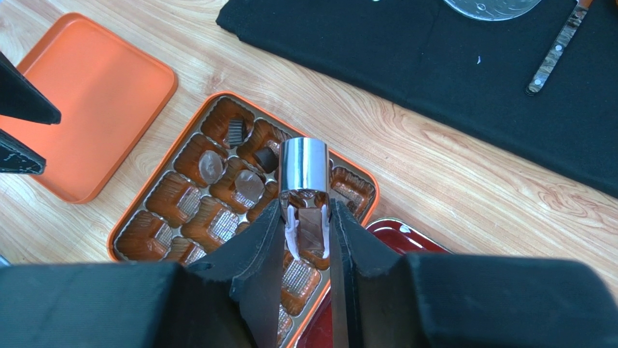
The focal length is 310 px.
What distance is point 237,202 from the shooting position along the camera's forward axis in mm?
298

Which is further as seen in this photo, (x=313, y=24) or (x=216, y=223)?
(x=313, y=24)

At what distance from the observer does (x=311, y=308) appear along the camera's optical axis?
24.6 cm

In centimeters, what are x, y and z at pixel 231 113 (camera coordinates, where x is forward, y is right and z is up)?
(31.1, -7.4, 5.9)

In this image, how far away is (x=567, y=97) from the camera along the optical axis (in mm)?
314

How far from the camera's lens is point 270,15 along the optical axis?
0.361m

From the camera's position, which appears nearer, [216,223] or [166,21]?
[216,223]

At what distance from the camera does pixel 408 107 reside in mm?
327

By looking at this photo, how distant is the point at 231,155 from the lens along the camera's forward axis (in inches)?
11.25

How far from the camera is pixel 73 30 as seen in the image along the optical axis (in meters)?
0.389

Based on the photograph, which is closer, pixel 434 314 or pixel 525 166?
pixel 434 314

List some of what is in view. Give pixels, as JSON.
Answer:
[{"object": "chocolate", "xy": [310, 225]}]

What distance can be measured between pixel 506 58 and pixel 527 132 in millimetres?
85

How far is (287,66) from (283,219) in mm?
269

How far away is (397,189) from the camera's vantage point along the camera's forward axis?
317 mm

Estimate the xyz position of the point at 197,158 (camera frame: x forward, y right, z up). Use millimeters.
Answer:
(303, -105, 14)

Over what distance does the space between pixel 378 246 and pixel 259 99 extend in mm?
291

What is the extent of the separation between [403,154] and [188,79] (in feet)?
0.847
